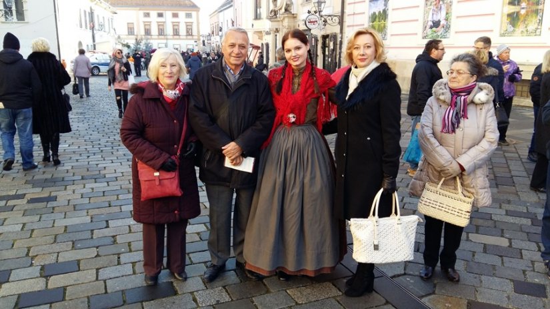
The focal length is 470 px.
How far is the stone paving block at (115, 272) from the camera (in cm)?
377.3
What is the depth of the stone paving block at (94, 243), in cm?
433.2
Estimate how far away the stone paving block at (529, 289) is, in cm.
357.2
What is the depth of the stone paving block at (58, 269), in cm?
381.6
